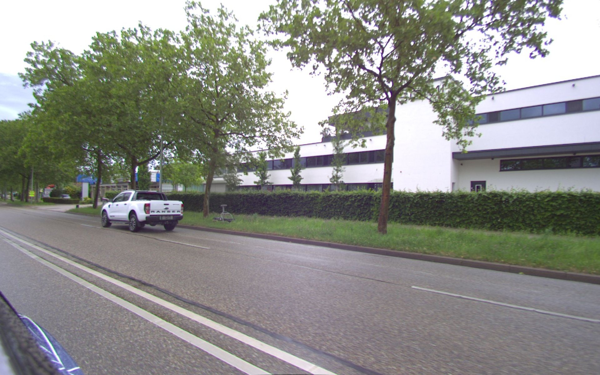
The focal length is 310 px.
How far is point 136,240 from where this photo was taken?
431 inches

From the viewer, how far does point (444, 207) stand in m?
14.0

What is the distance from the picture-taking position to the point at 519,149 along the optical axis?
22.5 m

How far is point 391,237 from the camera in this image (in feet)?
33.9

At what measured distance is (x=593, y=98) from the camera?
21667 mm

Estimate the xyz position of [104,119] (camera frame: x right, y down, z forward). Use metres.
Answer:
(-11.98, -4.10, 19.56)

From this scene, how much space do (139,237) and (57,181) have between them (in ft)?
158

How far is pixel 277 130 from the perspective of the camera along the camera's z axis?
769 inches

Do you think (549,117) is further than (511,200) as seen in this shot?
Yes

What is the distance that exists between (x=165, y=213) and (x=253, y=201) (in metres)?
10.3

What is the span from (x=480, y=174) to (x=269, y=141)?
17.8 m

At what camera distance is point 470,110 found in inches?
469

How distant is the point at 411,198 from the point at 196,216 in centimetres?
995

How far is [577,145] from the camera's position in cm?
2043

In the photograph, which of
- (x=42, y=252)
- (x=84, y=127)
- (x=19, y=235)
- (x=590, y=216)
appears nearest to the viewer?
(x=42, y=252)

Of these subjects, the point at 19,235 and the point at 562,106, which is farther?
the point at 562,106

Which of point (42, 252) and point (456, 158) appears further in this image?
point (456, 158)

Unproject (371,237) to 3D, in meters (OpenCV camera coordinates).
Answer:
(2.64, 1.70, 10.77)

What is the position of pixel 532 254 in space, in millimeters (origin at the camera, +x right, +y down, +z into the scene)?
(5910, 1650, 7749)

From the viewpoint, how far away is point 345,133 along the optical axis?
35594 mm

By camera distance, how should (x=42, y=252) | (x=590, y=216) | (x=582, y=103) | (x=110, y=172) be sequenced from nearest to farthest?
1. (x=42, y=252)
2. (x=590, y=216)
3. (x=582, y=103)
4. (x=110, y=172)

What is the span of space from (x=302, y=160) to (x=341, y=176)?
5163 millimetres

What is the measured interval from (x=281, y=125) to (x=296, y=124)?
1.13 meters
